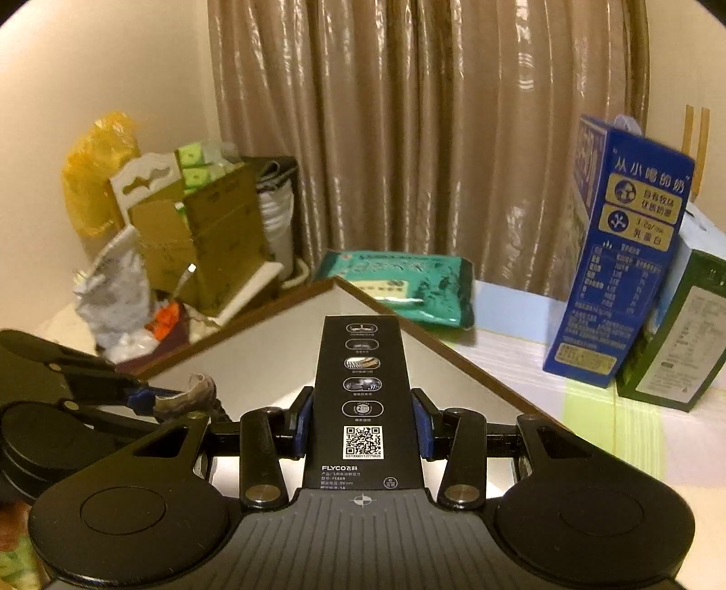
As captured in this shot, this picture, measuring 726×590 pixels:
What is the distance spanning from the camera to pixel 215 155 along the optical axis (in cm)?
104.1

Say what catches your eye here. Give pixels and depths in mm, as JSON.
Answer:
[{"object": "QR code", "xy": [363, 441], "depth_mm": 104}, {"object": "blue carton", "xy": [622, 253], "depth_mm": 237}, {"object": "black box", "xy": [364, 400], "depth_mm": 120}]

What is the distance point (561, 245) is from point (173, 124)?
5.944 ft

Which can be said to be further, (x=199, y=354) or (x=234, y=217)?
(x=234, y=217)

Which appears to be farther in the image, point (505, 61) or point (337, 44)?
point (337, 44)

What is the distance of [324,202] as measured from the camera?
1437 millimetres

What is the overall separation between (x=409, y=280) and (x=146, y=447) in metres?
0.383

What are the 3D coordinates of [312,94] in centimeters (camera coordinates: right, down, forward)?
(-19.8, -88.6, 115.8)

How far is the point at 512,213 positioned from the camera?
117.9cm

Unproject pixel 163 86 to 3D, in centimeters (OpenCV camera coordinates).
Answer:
(-93.4, -106.4, 112.2)

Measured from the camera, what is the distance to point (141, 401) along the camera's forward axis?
0.161 m

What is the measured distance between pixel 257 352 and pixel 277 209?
3.603ft

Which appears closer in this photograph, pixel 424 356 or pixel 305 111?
pixel 424 356

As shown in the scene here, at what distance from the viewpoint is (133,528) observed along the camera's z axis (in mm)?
38

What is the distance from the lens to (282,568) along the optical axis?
0.127ft

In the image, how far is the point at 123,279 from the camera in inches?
30.67

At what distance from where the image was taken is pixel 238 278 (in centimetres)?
111.2

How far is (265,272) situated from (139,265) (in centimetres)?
50.0
